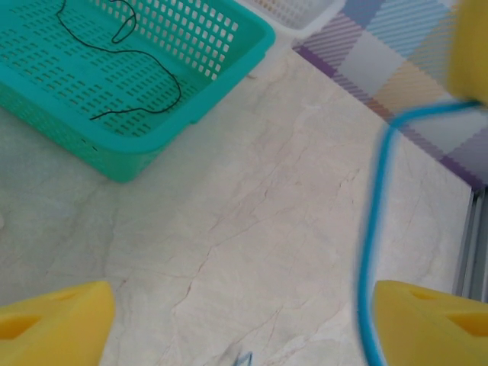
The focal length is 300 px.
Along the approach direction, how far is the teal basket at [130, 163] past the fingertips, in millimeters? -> 163 mm.
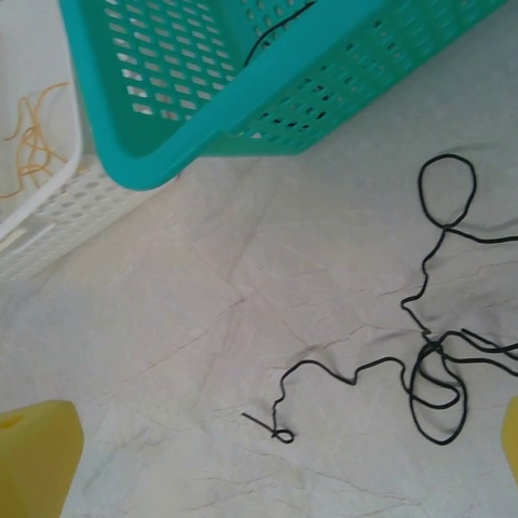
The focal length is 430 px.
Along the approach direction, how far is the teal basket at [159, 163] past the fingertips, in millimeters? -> 88 mm.
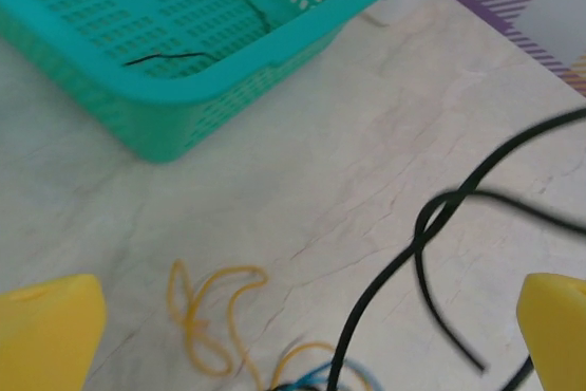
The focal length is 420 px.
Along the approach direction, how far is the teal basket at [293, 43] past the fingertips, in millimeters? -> 121 mm.
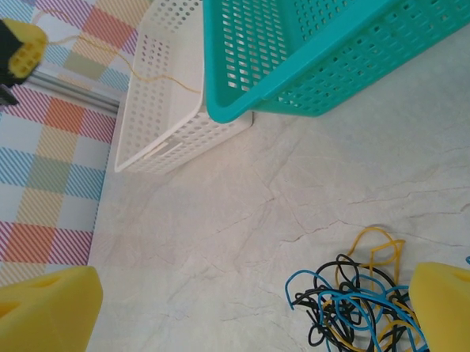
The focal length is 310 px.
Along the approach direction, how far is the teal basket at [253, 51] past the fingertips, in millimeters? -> 267 mm.
